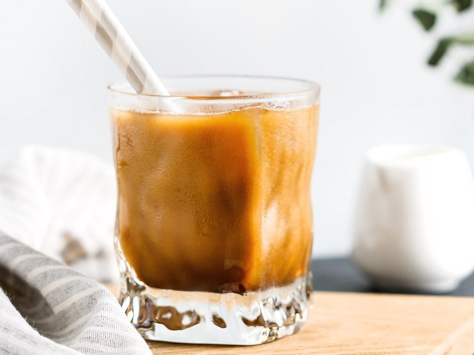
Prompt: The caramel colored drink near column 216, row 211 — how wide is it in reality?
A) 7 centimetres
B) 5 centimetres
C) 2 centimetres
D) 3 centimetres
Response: A

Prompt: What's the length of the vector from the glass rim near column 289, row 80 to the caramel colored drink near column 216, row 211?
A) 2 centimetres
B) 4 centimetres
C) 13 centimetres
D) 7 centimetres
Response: D

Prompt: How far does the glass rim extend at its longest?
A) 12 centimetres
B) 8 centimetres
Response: B

